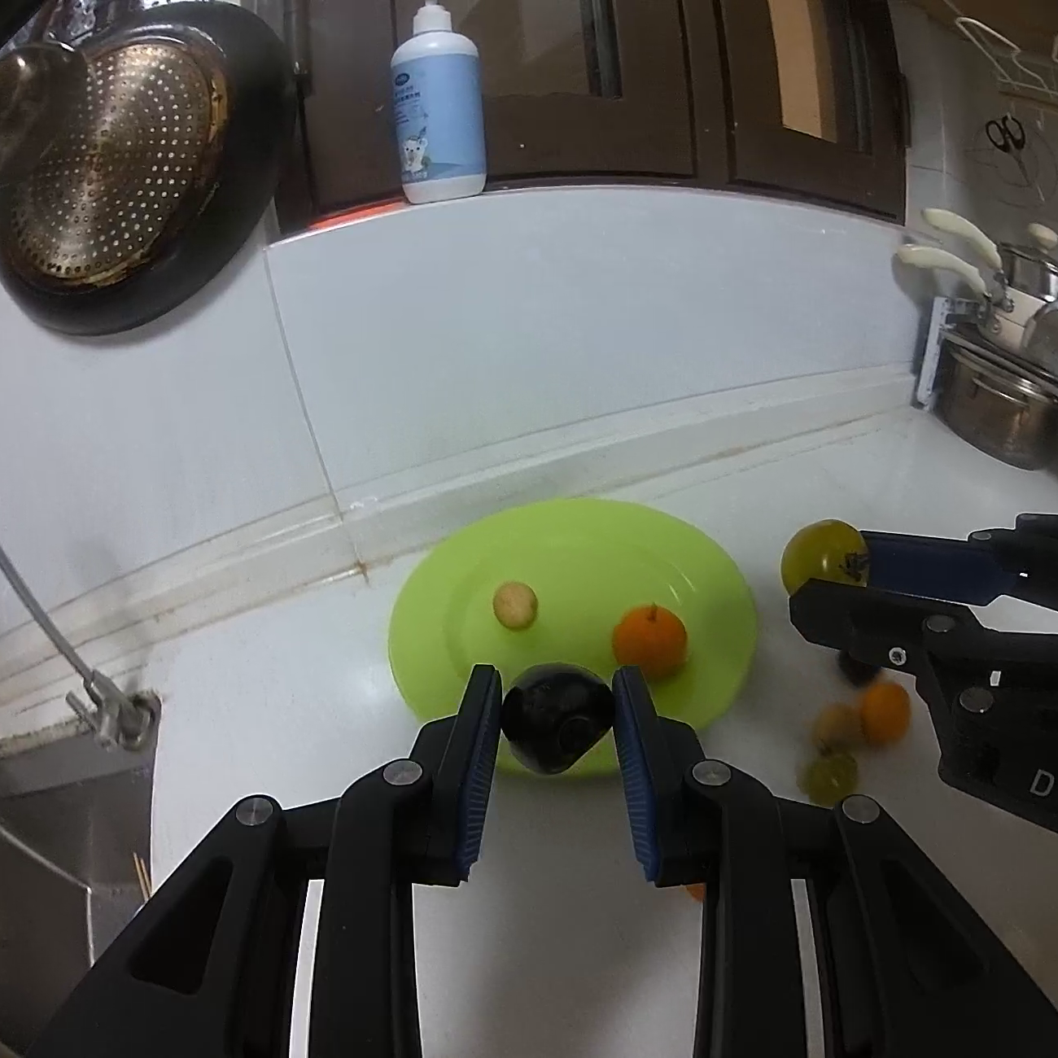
The range from the camera to the yellow-green fruit at (x=823, y=554) is 129 mm.
Edge to edge, the dark purple fruit at (x=556, y=727) spans 27 mm.
From the lime-green plate at (x=692, y=562) to the yellow-green fruit at (x=823, y=554) it is 189 mm.
In this image, the depth of the dark purple fruit at (x=556, y=727) is roughly 106 mm.
Taking depth into account, the dark purple fruit at (x=556, y=727) and the small pale fruit at (x=515, y=605) are 184 mm apart.
Comparing how far the orange fruit at (x=649, y=640) and the lime-green plate at (x=692, y=562) are from the camera, the farther is the lime-green plate.
